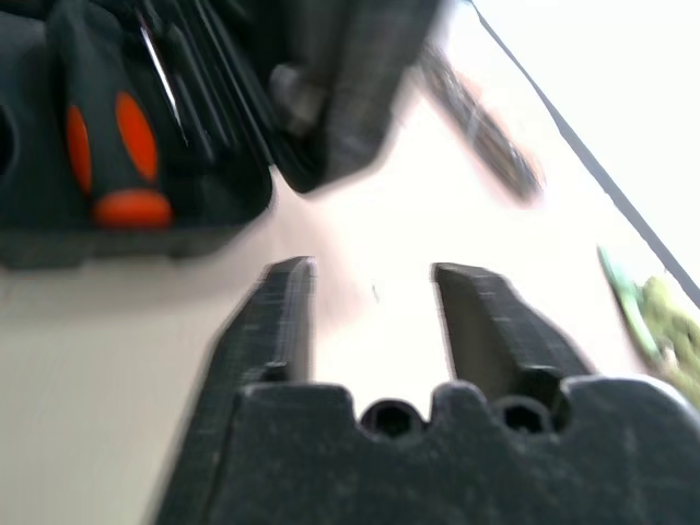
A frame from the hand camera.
**Question:** Camera distance of the orange-and-black handle at [103, 152]?
A) 6.6 centimetres B) 13.6 centimetres
**Answer:** B

**Question:** Camera distance of point [574, 233]?
A) 295.8 centimetres B) 95.0 centimetres C) 167.6 centimetres D) 53.8 centimetres
**Answer:** D

**Question:** Of point [377, 242] and point [126, 373], which is a longer way from the camera?
A) point [126, 373] B) point [377, 242]
**Answer:** B

**Question:** What is the distance between the camera and point [264, 335]?
A) 7.3 centimetres B) 5.2 centimetres
**Answer:** A

**Question:** From this vantage point, how far off is point [66, 336]?
A) 5.9 centimetres B) 12.5 centimetres
**Answer:** B

**Question:** Say which is nearer to the lens: point [51, 307] or point [553, 255].
A) point [51, 307] B) point [553, 255]
**Answer:** A

